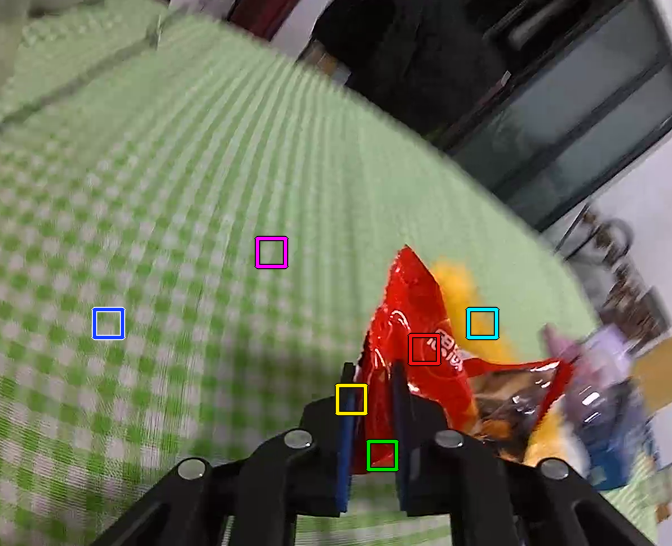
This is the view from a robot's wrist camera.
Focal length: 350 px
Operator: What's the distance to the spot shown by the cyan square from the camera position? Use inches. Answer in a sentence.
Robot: It's about 9.6in away.
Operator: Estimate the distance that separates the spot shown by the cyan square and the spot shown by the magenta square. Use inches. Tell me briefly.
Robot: Best guess: 6.4in.
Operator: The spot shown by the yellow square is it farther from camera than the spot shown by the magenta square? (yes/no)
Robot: No
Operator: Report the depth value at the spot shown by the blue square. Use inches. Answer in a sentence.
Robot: That's 4.6in.
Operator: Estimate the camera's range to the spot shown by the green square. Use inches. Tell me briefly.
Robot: 4.0in from the camera.
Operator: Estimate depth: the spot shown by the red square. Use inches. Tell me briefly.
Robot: Roughly 4.9in.
